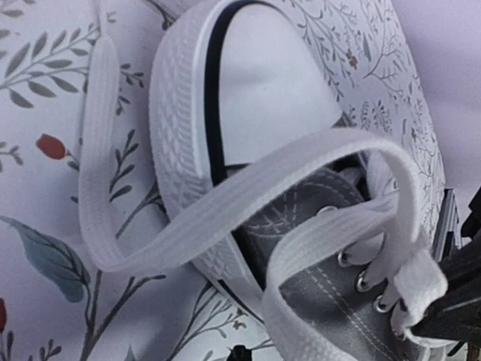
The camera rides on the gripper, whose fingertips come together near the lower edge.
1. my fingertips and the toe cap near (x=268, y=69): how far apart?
8.9 centimetres.
